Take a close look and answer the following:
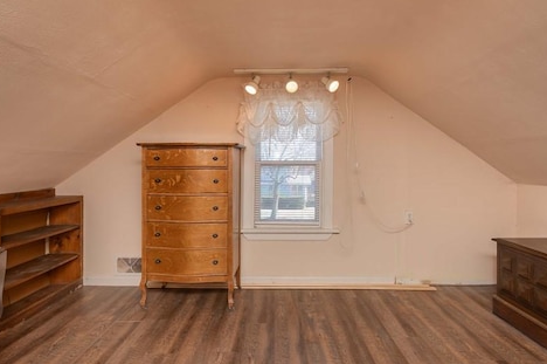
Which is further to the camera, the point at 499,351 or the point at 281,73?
the point at 281,73

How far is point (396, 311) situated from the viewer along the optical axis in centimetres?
251

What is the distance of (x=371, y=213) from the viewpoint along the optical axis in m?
3.07

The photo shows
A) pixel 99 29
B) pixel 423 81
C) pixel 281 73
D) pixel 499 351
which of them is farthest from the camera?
pixel 281 73

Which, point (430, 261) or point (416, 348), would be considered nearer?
point (416, 348)

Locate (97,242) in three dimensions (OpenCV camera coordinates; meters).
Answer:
(-1.78, 0.62, 3.11)

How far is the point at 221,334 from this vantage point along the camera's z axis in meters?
2.19

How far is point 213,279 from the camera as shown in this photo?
8.39ft

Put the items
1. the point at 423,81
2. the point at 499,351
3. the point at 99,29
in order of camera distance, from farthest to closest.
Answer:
the point at 423,81, the point at 499,351, the point at 99,29

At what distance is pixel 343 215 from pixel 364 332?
46.0 inches

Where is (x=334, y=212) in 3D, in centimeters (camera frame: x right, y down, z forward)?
(63, 31, 308)

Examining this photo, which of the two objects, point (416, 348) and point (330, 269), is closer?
point (416, 348)

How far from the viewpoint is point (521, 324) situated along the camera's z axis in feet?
7.06

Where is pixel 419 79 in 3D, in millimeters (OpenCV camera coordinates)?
(1158, -816, 2364)

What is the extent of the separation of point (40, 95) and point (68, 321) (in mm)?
1711

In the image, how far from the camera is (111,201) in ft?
10.2

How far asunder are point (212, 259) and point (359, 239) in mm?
1500

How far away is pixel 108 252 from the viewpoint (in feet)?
10.2

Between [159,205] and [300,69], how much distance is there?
5.69ft

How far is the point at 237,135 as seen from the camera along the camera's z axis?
3087 millimetres

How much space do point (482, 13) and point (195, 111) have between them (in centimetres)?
244

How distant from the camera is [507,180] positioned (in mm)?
3009

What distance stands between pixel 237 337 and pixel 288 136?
6.09 ft
